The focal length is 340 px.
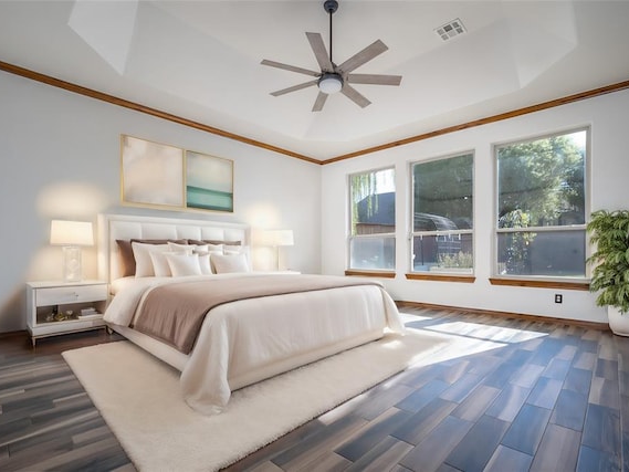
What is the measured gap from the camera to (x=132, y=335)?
315 centimetres

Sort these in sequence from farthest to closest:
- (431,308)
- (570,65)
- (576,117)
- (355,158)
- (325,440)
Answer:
(355,158) > (431,308) > (576,117) > (570,65) > (325,440)

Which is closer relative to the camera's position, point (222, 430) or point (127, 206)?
point (222, 430)

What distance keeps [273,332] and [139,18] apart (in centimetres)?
314

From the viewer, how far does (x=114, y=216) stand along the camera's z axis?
13.0 ft

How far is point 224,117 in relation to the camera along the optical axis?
4.59 metres

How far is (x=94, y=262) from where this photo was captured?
154 inches

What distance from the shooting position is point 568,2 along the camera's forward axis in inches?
104

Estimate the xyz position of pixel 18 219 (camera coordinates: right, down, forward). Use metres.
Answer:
(-3.00, -0.17, 3.51)

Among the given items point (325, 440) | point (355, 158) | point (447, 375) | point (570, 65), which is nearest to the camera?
point (325, 440)

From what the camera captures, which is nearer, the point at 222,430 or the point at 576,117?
the point at 222,430

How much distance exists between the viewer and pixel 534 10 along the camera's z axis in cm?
288

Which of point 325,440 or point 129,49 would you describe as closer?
point 325,440

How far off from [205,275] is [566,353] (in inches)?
137

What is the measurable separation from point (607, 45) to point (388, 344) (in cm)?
336

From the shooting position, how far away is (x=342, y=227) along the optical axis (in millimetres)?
6364

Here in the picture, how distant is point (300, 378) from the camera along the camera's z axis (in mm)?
2358

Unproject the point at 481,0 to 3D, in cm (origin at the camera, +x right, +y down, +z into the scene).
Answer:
(146, -206, 288)

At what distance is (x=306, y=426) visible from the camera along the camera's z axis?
174 cm

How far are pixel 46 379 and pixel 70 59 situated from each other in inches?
114

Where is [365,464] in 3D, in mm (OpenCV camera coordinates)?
(218, 974, 1420)

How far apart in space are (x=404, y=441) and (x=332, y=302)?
1.36 m

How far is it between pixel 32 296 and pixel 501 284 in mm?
5230
